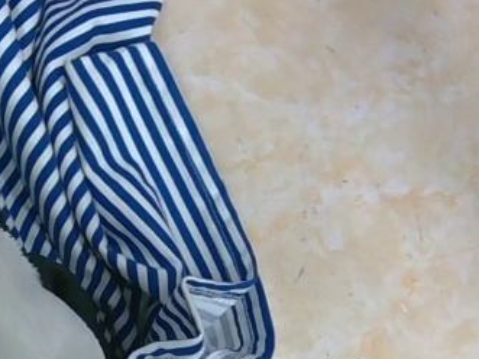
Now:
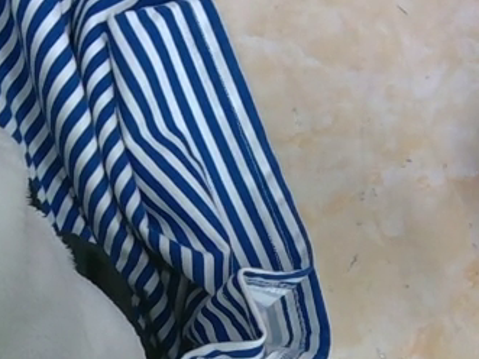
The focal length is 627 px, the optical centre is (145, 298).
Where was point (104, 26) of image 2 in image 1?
[62, 70]
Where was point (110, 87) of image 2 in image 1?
[69, 124]
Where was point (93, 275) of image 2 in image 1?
[59, 291]
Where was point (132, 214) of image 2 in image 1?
[92, 236]
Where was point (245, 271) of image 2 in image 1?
[188, 279]
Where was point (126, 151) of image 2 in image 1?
[85, 180]
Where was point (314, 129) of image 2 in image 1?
[258, 156]
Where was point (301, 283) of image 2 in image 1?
[248, 293]
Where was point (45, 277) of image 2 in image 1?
[14, 281]
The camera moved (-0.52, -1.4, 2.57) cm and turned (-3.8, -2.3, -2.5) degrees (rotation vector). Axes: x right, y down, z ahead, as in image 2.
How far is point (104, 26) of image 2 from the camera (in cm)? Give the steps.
In image 1: (62, 70)
Lens distortion: small
With the camera's turn undone = (62, 70) rotated by (3.8, 2.3, 2.5) degrees = (97, 20)
Disparity in x = 97 - 104 = -7 px, too small to triangulate
Depth ≈ 28.4 cm
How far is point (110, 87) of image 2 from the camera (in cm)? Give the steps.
In image 1: (69, 124)
Lens distortion: small
With the camera's turn undone = (69, 124) rotated by (3.8, 2.3, 2.5) degrees = (102, 76)
Disparity in y = 76 - 87 = -11 px
Pixels from centre = 76 - 298 = -222 px
Depth = (focal length * move down - pixels from centre * move ahead) / disparity = (627 * (-1.4) - (-222) * 2.57) / (-11) = (-877.8 - (-570.54)) / (-11) = -307.26 / (-11) = 27.9 cm
